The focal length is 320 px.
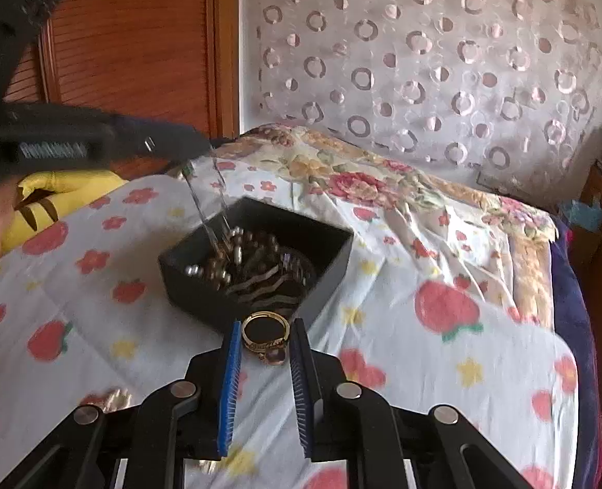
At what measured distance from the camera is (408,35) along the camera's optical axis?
4.926 ft

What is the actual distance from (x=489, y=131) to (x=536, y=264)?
115.2 cm

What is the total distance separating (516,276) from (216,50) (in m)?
1.348

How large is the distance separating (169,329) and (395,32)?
196.2cm

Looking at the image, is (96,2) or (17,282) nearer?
(17,282)

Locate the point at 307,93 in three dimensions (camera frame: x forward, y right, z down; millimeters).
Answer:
(1985, 67, -1019)

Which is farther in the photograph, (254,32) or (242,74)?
(242,74)

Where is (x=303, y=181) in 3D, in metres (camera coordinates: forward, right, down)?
(1.073, 0.012, -0.214)

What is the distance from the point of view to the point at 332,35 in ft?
5.531

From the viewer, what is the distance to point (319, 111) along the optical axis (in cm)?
202.8

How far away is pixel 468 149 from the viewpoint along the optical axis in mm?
1728

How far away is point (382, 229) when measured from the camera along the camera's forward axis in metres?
0.887

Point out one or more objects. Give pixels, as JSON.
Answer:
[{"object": "gold ring", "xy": [265, 329]}]

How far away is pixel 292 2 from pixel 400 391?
2.194 metres

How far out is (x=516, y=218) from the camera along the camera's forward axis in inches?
39.38

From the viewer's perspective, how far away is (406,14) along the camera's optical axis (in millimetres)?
1428

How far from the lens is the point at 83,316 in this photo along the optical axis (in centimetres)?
24.9

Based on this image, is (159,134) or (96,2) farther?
(96,2)
